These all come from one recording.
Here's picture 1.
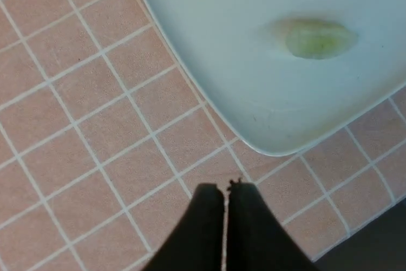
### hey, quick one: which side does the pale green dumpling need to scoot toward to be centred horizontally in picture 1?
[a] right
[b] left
[b] left

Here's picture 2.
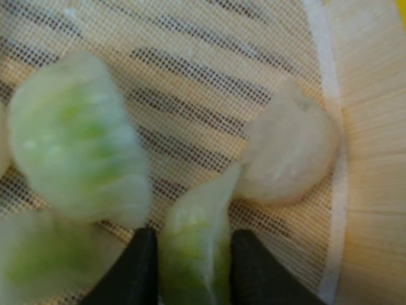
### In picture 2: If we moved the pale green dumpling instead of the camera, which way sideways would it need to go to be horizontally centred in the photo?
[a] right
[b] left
[a] right

